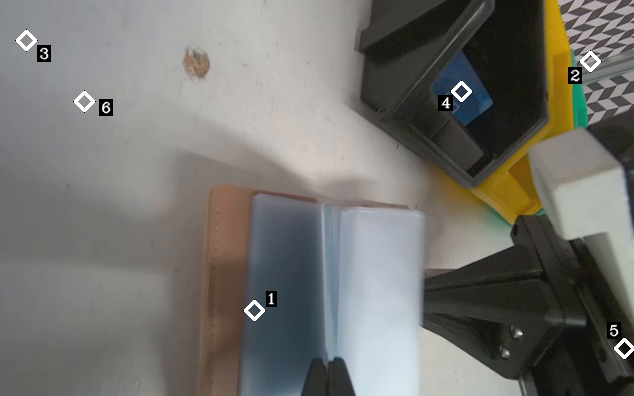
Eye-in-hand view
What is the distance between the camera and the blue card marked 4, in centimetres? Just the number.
19.9
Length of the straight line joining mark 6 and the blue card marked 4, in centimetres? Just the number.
20.4
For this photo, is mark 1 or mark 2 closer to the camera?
mark 1
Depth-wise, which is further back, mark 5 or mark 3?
mark 5
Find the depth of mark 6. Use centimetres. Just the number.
9.3
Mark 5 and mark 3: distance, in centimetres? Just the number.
25.1
